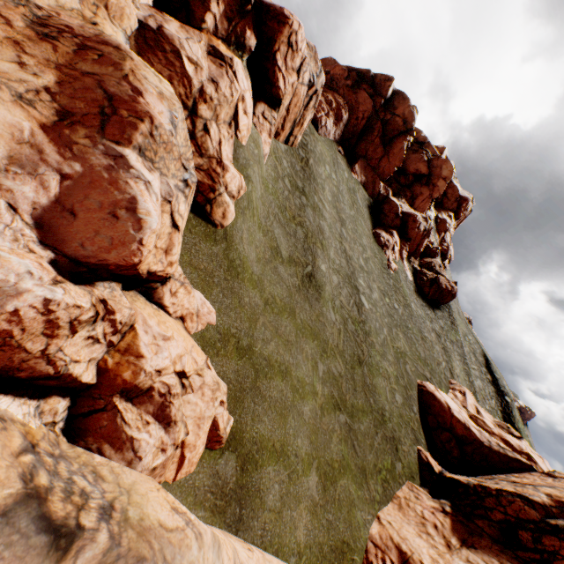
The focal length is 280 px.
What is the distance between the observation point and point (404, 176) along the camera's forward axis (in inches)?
1898

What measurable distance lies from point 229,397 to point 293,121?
19.4 metres

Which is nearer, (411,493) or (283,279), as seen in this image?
(283,279)

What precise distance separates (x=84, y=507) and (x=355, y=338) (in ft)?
64.7

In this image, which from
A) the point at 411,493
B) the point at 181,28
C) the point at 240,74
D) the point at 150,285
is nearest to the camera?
the point at 150,285

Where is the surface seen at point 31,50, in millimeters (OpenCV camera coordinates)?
(-5518, -5092, 6207)

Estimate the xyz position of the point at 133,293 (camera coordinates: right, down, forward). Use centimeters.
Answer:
(-427, 32, 811)

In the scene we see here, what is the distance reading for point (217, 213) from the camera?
12.3 m

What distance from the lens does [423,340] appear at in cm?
3312

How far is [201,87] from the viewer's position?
38.1 ft

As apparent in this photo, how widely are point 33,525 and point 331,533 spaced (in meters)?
14.1

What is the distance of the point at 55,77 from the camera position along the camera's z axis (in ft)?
20.5

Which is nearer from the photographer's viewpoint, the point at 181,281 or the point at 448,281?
the point at 181,281

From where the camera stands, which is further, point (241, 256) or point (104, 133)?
point (241, 256)

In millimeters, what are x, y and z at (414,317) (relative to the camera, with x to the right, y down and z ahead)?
(16285, 4382, 34625)

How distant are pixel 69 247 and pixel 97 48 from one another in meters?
5.33

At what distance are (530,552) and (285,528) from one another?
1425 cm

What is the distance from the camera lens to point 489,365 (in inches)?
2307

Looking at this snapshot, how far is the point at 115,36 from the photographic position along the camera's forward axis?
29.6 feet

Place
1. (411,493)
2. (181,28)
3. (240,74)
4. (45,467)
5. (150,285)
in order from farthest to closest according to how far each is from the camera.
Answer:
(411,493) → (240,74) → (181,28) → (150,285) → (45,467)

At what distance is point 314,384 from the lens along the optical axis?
16.7 metres

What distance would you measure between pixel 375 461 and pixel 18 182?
2180cm

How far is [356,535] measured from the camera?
14.6m
